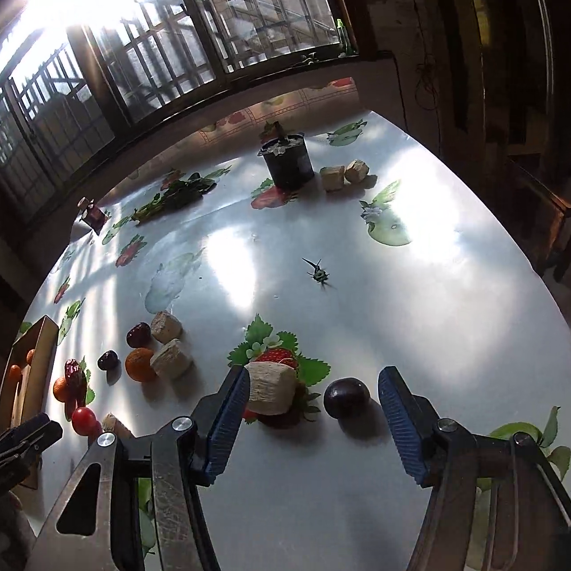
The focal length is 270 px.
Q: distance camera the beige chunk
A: That's 149 mm.
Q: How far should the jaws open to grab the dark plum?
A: 27 mm or so.
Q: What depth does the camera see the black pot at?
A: It's 315 mm away.
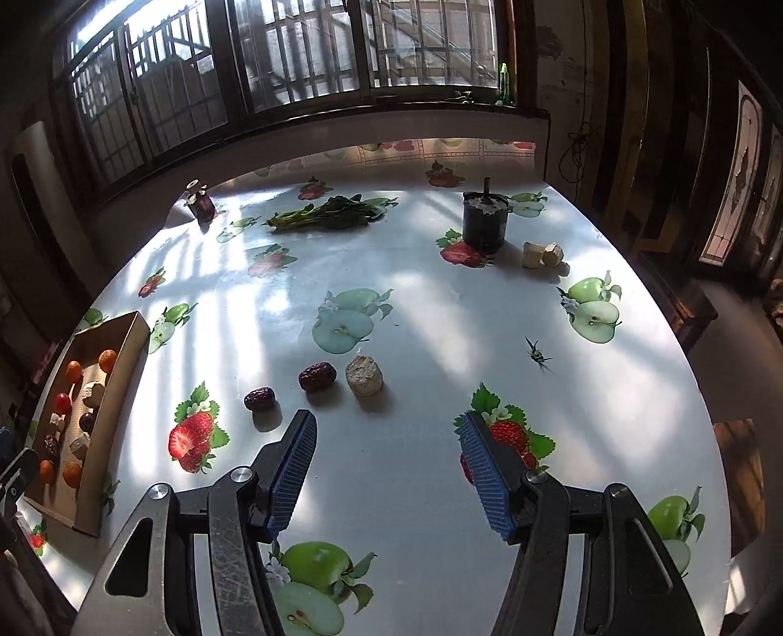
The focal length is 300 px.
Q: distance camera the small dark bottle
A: That's 554 mm.
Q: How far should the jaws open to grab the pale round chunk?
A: 27 mm or so.
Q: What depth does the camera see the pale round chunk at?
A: It's 230 mm away.
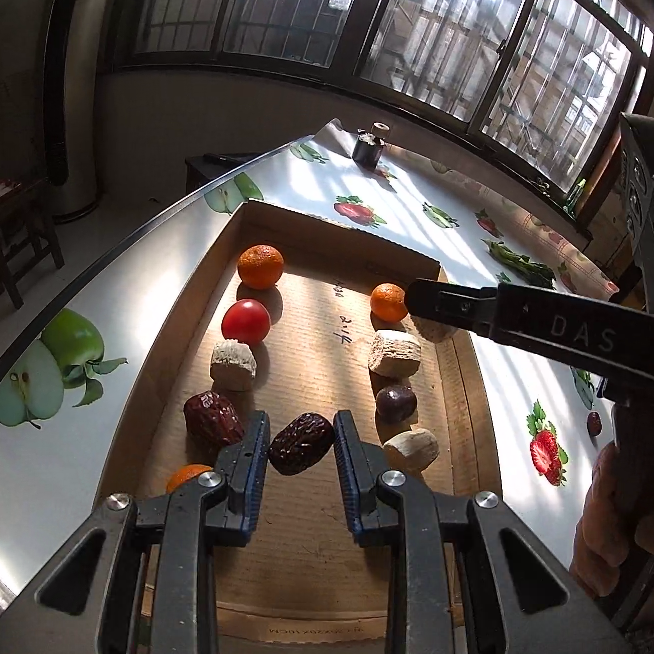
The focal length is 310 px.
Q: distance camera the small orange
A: That's 238 mm.
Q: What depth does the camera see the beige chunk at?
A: It's 164 mm away.
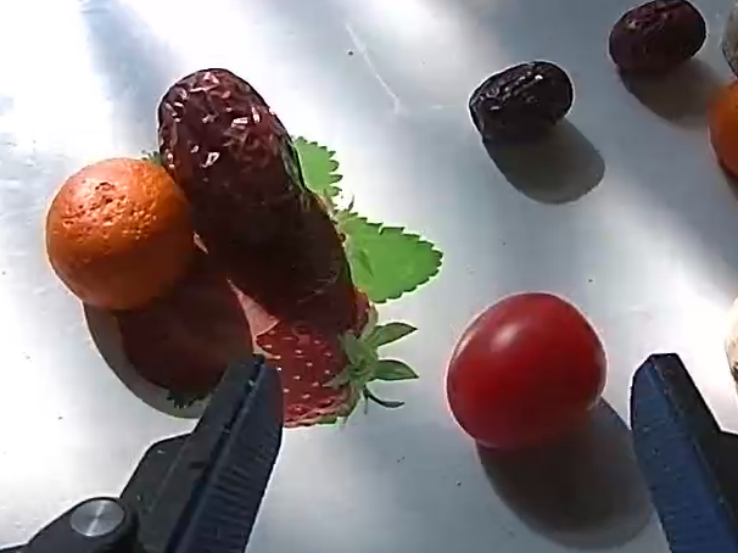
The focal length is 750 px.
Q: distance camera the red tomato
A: That's 134 mm.
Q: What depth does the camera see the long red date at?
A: It's 153 mm away.
